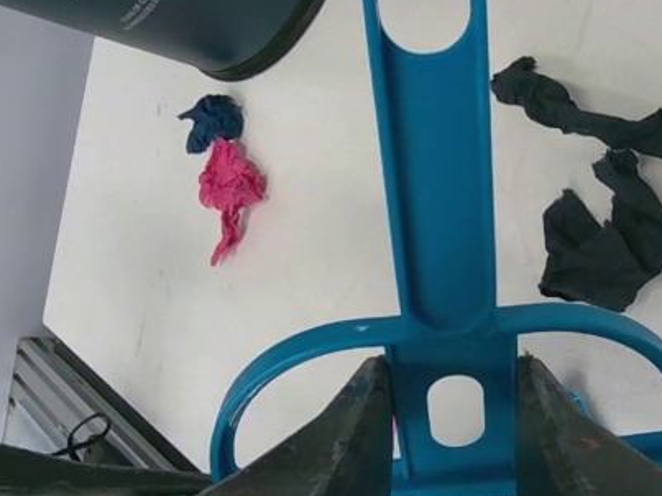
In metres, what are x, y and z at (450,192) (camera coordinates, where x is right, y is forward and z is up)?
(0.021, 0.123, 0.010)

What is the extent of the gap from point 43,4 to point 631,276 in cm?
36.4

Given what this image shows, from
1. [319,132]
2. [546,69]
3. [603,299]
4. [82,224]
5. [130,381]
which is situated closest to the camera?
[603,299]

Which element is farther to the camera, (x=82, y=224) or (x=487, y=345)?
(x=82, y=224)

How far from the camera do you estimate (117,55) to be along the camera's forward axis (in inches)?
28.11

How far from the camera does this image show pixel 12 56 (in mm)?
724

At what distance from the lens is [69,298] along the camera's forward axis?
29.79 inches

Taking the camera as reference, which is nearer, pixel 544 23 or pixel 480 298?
pixel 480 298

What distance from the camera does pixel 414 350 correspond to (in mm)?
133

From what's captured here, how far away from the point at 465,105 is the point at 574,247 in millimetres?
226

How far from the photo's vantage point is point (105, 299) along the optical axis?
700 mm

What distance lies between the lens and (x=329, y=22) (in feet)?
1.597

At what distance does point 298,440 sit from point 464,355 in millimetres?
48

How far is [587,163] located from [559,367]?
0.101 metres

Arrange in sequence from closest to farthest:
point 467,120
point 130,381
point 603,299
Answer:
point 467,120 → point 603,299 → point 130,381

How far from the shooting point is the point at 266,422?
505 millimetres

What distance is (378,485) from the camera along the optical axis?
9.7cm

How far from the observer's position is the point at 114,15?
469 mm

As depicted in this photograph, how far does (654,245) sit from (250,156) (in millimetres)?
330

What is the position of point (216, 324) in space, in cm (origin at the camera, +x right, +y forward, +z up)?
(-8.5, 56.0, -5.8)

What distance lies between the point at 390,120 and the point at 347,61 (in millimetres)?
362

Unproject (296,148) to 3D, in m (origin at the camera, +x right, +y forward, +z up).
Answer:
(-0.022, 0.503, 0.069)

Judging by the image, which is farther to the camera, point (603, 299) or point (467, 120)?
point (603, 299)
